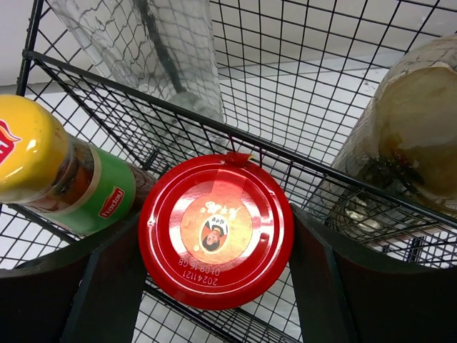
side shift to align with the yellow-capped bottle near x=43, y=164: left 0.049 metres
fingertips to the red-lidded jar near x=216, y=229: 0.039 metres
